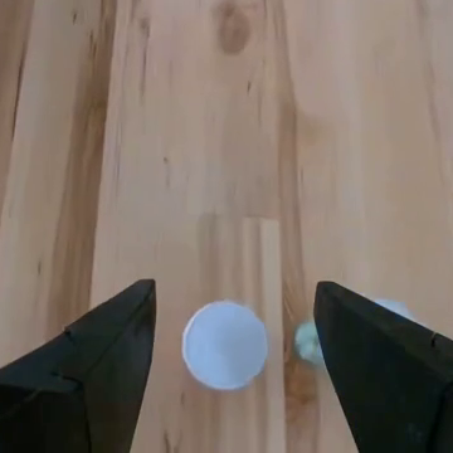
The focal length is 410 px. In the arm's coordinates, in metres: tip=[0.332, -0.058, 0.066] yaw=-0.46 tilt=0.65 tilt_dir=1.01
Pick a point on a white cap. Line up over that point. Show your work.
White cap: pixel (224, 340)
Where the gripper would land: (234, 307)
Offset right in the picture ≈ -0.004 m
Offset up in the picture ≈ -0.010 m
Picture right, in the arm's axes = (cos(yaw), sin(yaw)) = (cos(-0.46), sin(-0.46)) = (0.896, -0.444)
Picture up, in the arm's axes = (-sin(yaw), cos(yaw)) = (0.444, 0.896)
Move = offset right · picture right + offset up · picture up = -0.004 · (0.896, -0.444) + (-0.010) · (0.444, 0.896) = (-0.008, -0.007) m
New position = tip + move = (0.332, -0.058) + (-0.008, -0.007) = (0.324, -0.065) m
Length of the move = √((-0.008)² + (-0.007)²) = 0.011 m
Lined up before moving (within 0.02 m)? 0.011 < 0.02, so yes
